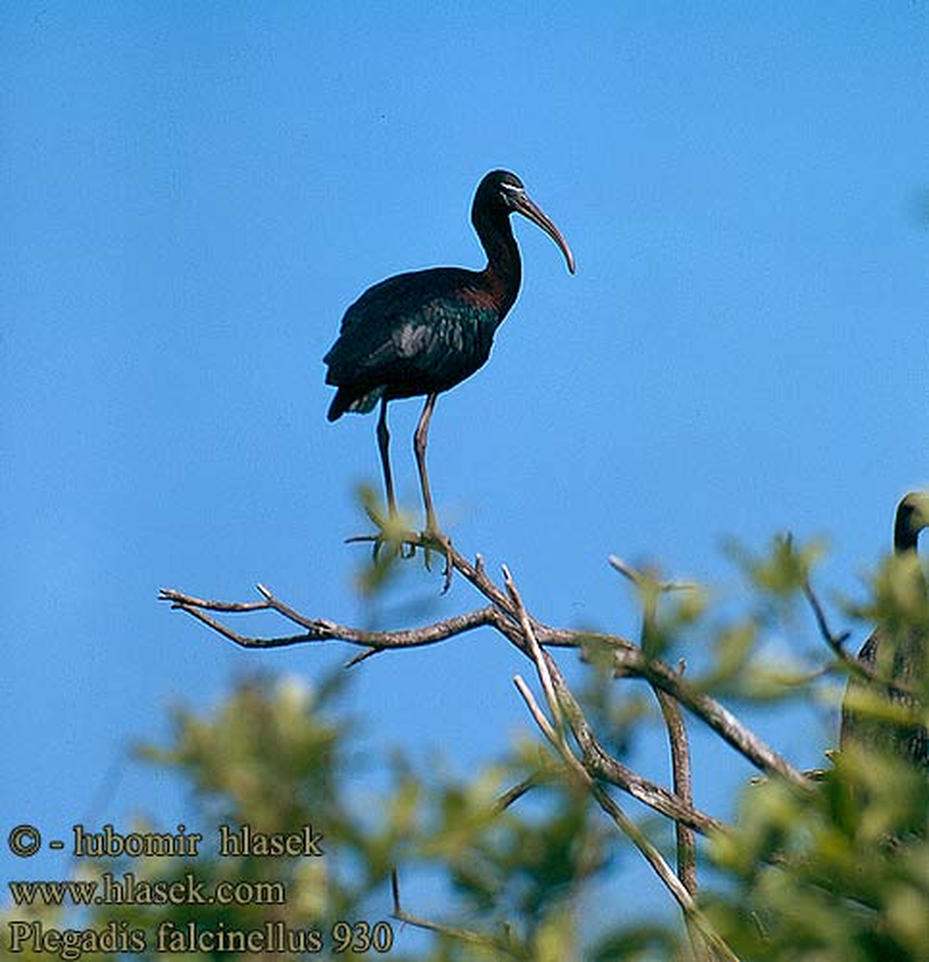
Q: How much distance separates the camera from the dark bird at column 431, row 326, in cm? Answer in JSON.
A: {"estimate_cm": 314.4}
